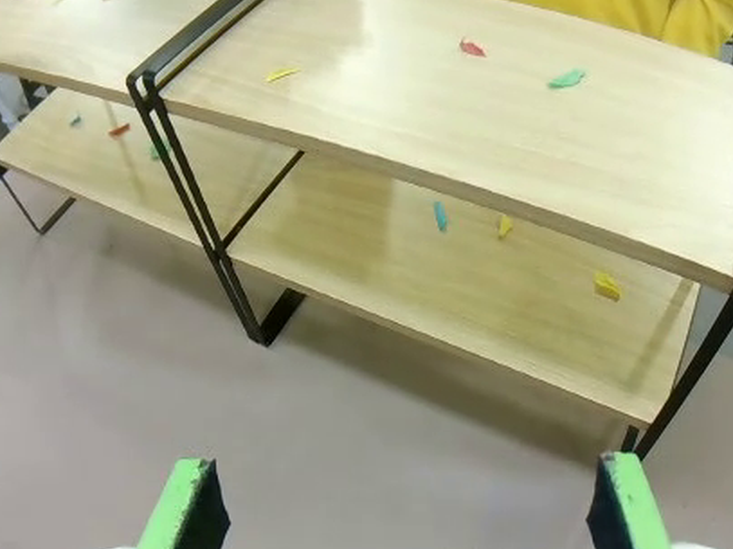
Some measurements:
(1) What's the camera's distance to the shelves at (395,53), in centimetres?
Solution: 44 cm
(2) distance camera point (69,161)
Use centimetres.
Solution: 70 cm
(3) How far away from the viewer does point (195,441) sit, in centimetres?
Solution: 65 cm
